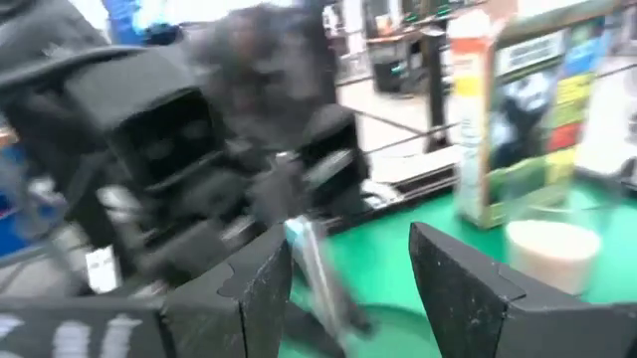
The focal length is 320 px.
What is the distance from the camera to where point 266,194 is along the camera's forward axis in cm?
15.3

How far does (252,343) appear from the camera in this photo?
0.064 meters

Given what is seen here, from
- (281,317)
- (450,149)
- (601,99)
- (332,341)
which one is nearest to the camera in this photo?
(281,317)

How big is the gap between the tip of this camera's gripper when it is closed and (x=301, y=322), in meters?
0.040

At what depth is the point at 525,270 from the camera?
31.0 centimetres

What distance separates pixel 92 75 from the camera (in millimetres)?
156

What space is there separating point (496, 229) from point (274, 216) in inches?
16.79

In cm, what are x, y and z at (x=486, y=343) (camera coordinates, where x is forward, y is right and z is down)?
(6.4, 3.3, 3.3)

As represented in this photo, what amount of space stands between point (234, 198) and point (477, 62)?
335 millimetres

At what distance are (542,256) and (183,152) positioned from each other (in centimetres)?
30.8

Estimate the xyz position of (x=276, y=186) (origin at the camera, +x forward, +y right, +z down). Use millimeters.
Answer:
(157, -23, 3)

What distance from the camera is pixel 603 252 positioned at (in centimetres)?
39.6

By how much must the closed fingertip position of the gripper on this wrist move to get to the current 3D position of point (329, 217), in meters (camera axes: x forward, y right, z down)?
(0.446, 0.000, 0.045)

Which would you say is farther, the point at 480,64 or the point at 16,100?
the point at 480,64

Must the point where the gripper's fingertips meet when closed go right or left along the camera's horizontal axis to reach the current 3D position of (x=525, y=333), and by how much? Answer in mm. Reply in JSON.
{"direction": "right", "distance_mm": 23}

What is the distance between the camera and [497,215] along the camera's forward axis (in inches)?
18.25

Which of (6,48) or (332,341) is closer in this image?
(332,341)

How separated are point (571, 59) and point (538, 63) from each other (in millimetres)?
48

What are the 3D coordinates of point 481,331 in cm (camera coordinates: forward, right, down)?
(6.6, 3.2, 3.1)

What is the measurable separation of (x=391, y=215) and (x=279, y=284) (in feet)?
1.635

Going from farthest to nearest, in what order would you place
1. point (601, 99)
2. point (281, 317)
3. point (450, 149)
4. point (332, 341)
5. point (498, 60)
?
point (601, 99) > point (450, 149) > point (498, 60) > point (332, 341) > point (281, 317)

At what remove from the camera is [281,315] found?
3.42 inches

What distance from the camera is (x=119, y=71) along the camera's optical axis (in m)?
0.152

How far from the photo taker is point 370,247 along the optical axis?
1.626 ft

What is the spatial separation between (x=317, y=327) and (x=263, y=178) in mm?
74

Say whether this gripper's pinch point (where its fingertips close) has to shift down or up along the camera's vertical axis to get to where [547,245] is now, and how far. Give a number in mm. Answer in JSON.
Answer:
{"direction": "down", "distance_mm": 39}

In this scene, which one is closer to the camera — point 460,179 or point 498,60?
point 498,60
